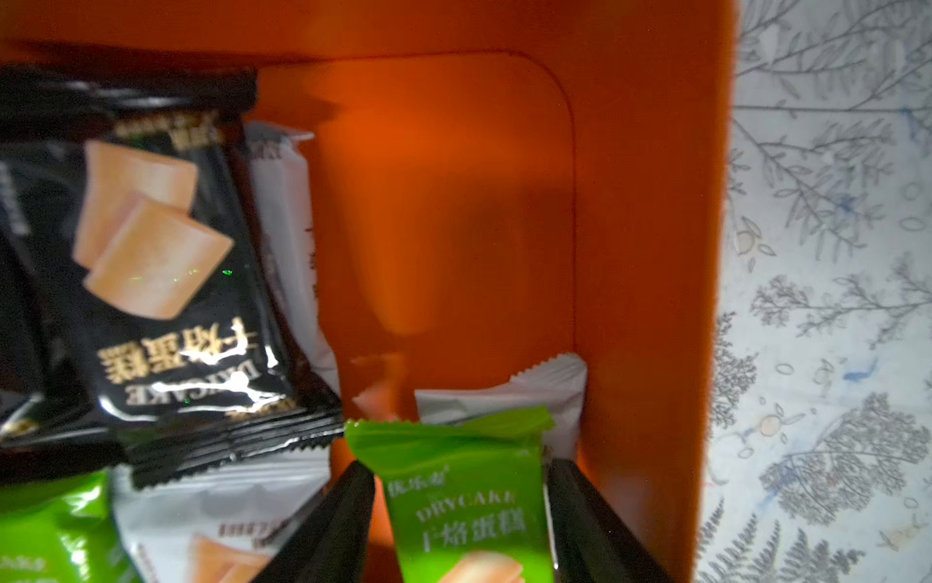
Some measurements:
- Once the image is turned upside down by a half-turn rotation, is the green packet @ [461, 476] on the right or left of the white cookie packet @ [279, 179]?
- left
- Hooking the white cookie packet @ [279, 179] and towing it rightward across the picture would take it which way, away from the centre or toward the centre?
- toward the centre
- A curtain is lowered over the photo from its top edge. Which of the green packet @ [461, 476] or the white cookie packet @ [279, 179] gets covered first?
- the white cookie packet
